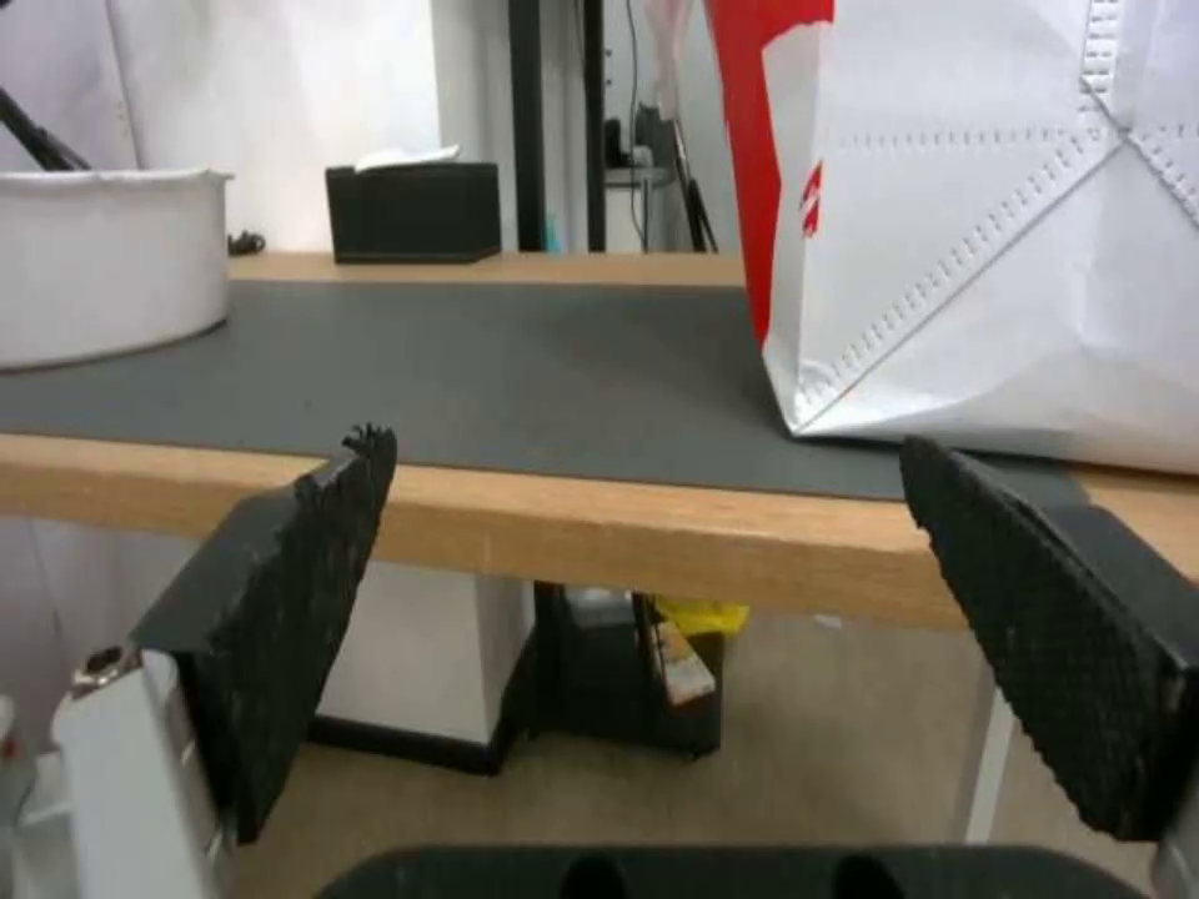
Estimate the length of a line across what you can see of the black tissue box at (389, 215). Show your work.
Actual span ~ 22.2 cm
Opposite edges: (330, 218), (498, 210)
Span in pixels = sqrt((498 - 330)**2 + (218 - 210)**2) = 168 px
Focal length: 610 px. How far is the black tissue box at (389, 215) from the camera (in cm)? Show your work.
Distance = focal length * actual span / span in pixels = 610 * 22.2 / 168 = 80.6 cm
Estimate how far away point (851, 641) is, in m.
1.476
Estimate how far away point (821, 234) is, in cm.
24.0
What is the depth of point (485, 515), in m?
0.226
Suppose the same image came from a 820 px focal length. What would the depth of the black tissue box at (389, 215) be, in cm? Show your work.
Distance = focal length * actual span / span in pixels = 820 * 22.2 / 168 = 108.4 cm
